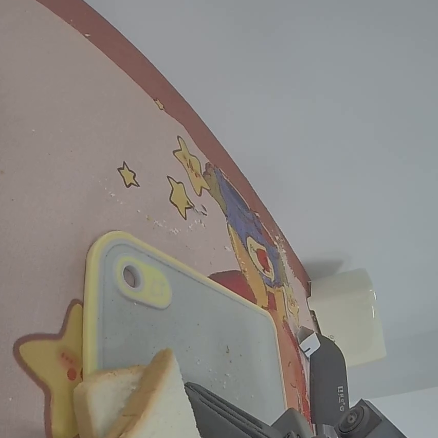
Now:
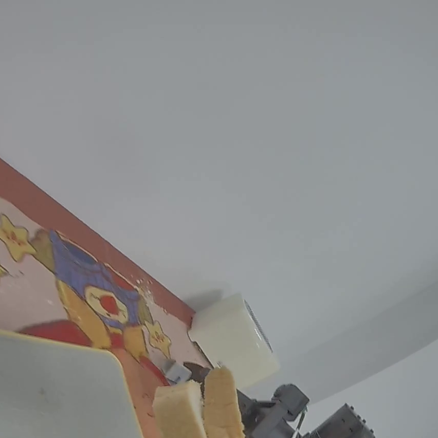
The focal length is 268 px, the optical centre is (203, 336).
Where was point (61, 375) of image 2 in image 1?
[241, 334]
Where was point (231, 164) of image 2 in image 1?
[401, 136]
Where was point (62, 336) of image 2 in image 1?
[239, 290]
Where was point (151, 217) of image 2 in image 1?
[306, 172]
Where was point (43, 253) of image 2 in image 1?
[214, 190]
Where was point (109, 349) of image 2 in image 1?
[268, 310]
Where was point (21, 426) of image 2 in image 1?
[216, 392]
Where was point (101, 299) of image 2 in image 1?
[257, 252]
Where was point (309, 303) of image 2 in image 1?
[417, 293]
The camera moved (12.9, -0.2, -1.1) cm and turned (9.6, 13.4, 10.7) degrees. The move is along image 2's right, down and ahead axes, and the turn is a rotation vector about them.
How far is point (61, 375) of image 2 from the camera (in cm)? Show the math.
In image 1: (241, 334)
Lens distortion: too large to triangulate
Estimated depth ≈ 26.0 cm
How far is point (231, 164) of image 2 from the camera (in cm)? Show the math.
In image 1: (401, 136)
Lens distortion: too large to triangulate
Estimated depth ≈ 43.9 cm
